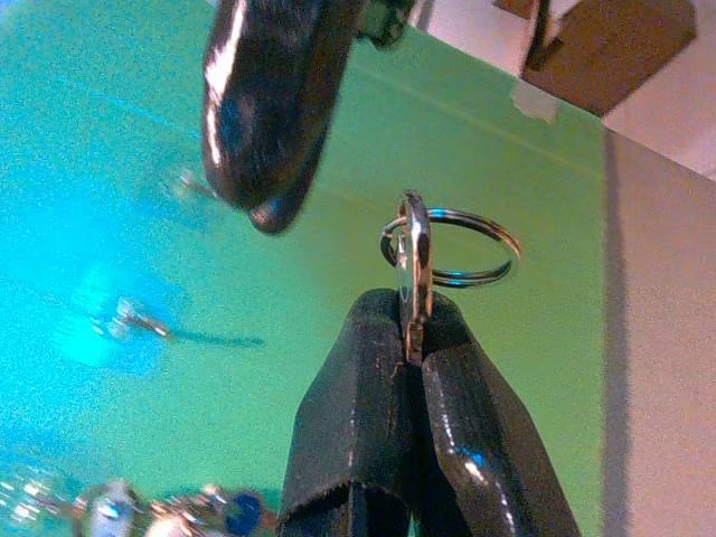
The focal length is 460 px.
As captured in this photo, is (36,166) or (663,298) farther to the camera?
(663,298)

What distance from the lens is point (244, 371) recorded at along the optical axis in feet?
0.836

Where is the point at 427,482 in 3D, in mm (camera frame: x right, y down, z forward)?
(9, 28, 60)

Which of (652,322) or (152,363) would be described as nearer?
(152,363)

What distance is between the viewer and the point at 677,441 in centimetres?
33.3

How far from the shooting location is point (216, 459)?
0.771ft

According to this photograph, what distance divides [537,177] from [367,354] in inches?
14.07

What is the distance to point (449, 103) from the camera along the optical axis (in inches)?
15.12

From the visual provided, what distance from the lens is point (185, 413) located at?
23.9 cm

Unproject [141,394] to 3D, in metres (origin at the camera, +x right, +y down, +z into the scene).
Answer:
(-0.114, 0.066, 0.236)

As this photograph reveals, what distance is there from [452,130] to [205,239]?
218 mm

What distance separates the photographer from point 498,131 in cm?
38.9

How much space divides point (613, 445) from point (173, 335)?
0.983 feet

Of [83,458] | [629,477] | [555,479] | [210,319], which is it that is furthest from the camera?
[629,477]

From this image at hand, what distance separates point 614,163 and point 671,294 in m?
0.131

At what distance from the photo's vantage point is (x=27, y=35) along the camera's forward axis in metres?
0.297

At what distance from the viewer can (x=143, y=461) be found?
22.6 cm

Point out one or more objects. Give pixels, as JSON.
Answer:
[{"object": "silver key ring", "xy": [416, 246]}]
